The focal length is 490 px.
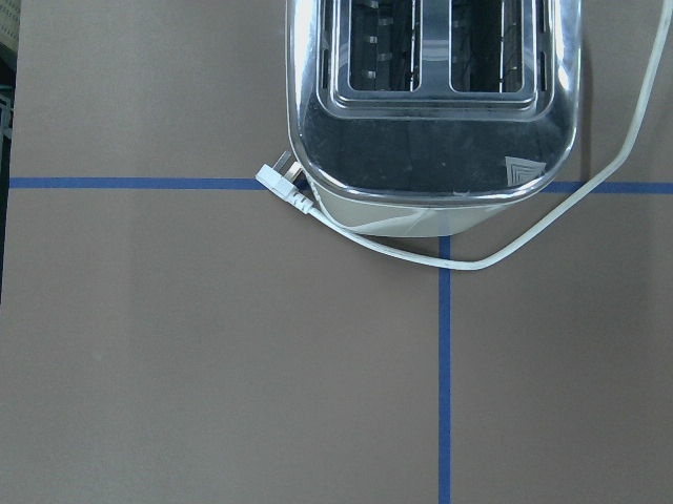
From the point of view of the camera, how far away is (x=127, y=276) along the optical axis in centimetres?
44.0

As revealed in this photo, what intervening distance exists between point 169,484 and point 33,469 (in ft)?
0.41

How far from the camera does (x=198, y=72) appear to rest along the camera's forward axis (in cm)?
45.0

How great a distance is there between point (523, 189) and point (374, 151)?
78 millimetres

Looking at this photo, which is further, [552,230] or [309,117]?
[552,230]

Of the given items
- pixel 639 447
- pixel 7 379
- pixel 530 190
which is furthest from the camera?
pixel 7 379

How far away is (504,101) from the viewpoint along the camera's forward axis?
25.1 cm

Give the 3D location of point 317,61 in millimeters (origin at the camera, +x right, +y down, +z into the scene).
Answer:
(-10, -102, 258)

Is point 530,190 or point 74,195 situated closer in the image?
point 530,190

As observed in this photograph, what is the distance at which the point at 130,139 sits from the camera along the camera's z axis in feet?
1.47

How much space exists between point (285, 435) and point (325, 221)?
0.19m

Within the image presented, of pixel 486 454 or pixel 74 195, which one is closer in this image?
pixel 486 454

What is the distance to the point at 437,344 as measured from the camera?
1.388ft

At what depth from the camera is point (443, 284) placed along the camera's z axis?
0.43 m

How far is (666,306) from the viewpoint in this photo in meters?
0.42

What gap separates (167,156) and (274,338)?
192mm

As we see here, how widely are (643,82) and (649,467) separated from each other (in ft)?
1.09

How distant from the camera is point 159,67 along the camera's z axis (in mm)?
452

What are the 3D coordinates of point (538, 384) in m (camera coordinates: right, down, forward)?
(0.173, 0.112, 0.417)

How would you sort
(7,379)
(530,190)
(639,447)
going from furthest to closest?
(7,379) > (639,447) > (530,190)

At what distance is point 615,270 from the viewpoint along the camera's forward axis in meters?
0.42

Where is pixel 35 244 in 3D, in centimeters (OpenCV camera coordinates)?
(-27.6, -0.9, 44.6)

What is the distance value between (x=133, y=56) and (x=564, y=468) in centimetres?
53.1
